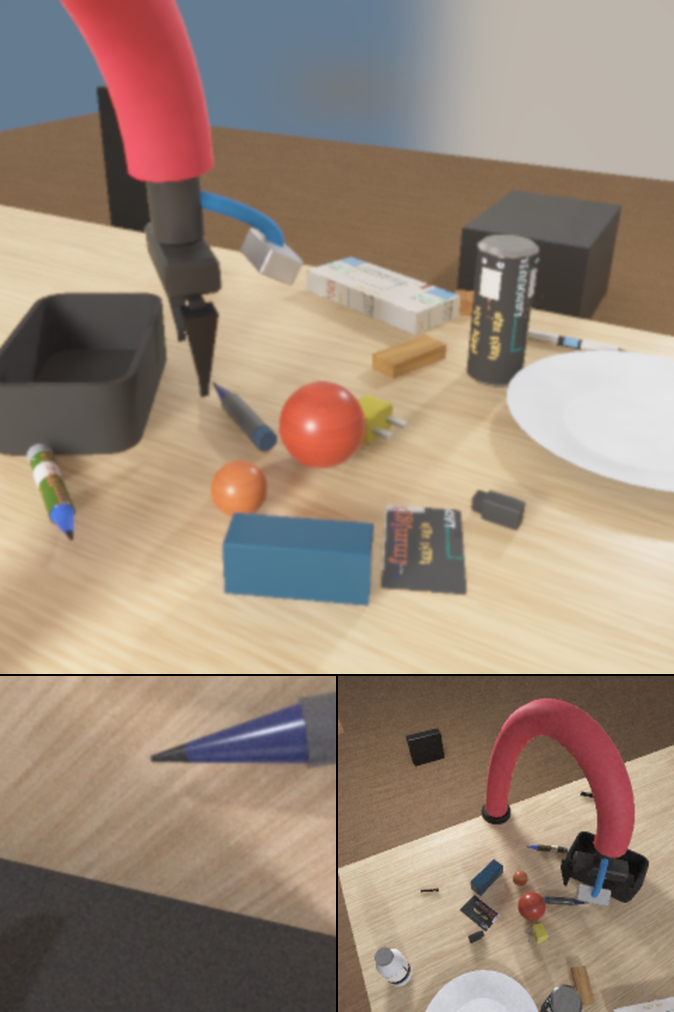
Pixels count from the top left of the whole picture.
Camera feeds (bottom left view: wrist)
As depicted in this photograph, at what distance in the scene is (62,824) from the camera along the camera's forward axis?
144 mm

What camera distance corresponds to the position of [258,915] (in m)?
0.154

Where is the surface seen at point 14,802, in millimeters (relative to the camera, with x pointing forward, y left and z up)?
(142, 45, 13)

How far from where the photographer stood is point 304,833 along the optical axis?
0.441ft

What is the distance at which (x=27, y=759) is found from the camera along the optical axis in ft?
0.438

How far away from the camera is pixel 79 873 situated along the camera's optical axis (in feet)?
0.503

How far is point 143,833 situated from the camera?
14.2cm

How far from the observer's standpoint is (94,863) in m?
0.150

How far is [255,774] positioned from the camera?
126mm

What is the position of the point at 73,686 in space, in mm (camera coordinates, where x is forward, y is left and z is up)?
(120, 24, 41)

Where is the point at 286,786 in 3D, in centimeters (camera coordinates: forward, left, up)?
(12.7, -3.5, 1.7)

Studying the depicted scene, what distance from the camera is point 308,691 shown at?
111 millimetres
